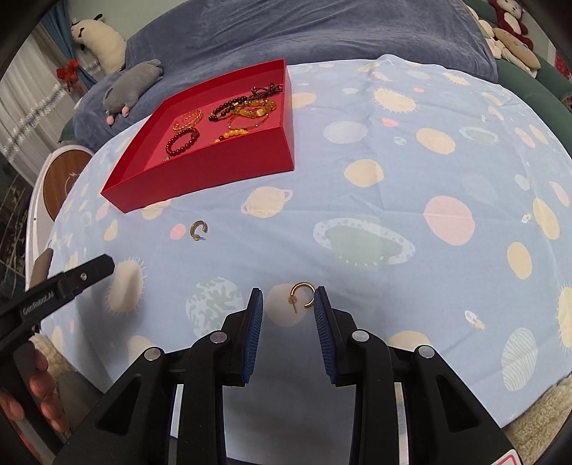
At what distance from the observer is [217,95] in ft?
1.059

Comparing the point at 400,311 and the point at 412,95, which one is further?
the point at 412,95

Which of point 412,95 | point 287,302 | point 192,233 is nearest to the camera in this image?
point 287,302

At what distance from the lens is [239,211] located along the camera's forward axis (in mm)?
189

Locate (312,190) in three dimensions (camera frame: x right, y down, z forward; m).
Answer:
(0.021, -0.042, 0.181)

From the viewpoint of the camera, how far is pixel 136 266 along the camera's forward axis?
7.54 inches

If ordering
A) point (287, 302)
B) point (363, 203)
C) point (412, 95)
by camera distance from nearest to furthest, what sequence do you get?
1. point (287, 302)
2. point (363, 203)
3. point (412, 95)

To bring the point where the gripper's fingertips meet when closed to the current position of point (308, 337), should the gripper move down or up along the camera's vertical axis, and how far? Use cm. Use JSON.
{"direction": "down", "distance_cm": 2.4}

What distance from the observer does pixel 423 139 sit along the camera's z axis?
18.5 cm

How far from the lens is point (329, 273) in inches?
5.71

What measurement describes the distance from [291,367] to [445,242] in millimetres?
138

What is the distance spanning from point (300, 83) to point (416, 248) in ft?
1.061

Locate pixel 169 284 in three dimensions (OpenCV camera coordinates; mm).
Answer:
(-102, 38, 171)

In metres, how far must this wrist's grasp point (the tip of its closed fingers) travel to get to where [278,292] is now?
0.019

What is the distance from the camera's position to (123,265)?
0.198 meters

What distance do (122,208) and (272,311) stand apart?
24.2cm

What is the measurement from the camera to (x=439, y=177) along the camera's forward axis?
159 millimetres

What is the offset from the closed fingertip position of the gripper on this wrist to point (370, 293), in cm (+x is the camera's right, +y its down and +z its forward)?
(5.2, -0.3, 0.3)

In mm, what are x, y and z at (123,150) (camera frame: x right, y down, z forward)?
(-376, -209, 377)

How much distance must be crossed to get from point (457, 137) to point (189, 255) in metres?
0.310

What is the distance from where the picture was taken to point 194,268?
0.566ft

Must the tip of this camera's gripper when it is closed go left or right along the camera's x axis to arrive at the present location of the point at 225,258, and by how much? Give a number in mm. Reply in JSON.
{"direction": "left", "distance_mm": 50}

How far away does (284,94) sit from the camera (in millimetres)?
190

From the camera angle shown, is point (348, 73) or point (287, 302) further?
point (348, 73)

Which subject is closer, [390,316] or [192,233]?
[390,316]

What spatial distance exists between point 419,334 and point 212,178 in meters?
0.215

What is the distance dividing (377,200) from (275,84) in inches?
10.80
